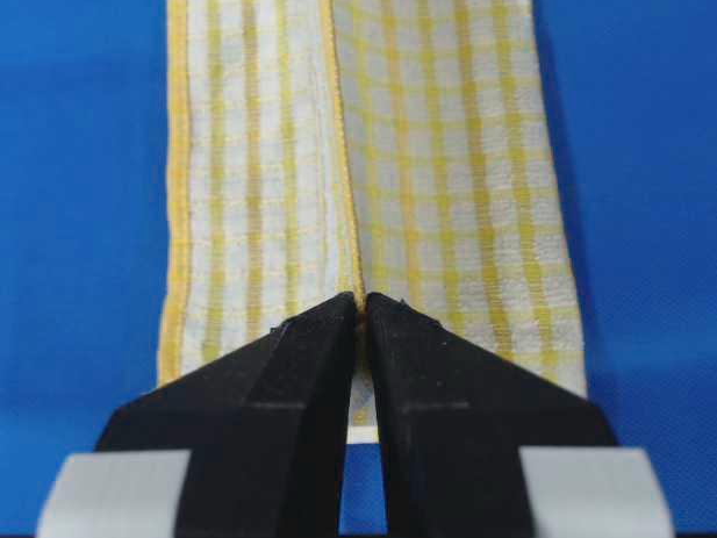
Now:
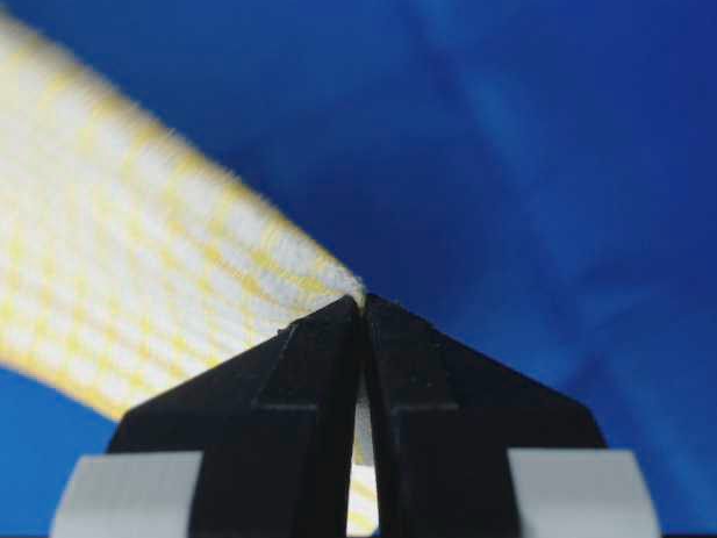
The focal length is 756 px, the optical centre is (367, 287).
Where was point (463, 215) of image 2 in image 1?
out of view
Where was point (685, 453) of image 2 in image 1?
out of view
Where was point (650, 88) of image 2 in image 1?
out of view
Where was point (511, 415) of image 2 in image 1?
on the gripper
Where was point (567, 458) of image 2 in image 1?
on the gripper
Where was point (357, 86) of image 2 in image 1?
out of view
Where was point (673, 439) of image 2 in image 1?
out of view
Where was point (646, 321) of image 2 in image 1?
out of view
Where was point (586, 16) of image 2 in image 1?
out of view
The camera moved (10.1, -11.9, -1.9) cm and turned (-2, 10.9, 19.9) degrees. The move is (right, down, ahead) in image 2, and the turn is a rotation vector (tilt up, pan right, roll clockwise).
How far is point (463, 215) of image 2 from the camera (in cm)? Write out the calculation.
Same point in image 1: out of view, so can't triangulate
Depth by eye ≈ 28.7 cm
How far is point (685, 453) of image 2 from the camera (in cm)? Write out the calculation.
Same point in image 1: out of view, so can't triangulate
Depth by eye ≈ 26.5 cm
